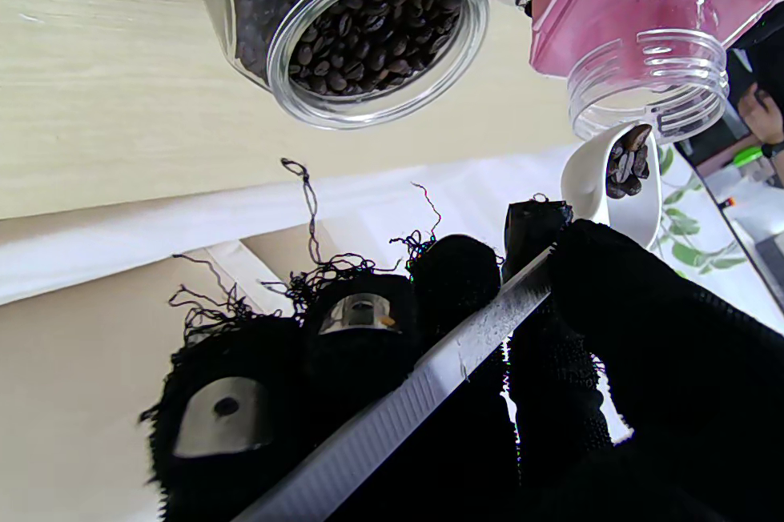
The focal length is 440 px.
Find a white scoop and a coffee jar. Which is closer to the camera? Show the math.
White scoop: at (625, 217), depth ≈ 14.2 cm
Coffee jar: at (351, 27), depth ≈ 18.4 cm
Comparison: 14.2 < 18.4
Closer to the camera: white scoop
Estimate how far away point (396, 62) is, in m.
0.21
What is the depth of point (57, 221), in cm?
38.8
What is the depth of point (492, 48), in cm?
46.0
